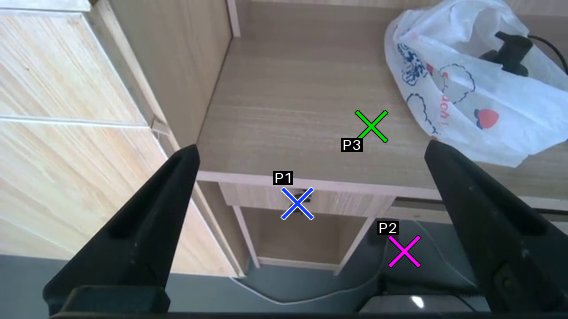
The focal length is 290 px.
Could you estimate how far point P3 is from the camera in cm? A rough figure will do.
46 cm
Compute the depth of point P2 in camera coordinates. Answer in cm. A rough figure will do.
103 cm
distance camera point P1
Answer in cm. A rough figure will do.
46 cm
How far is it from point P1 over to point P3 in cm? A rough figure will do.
17 cm
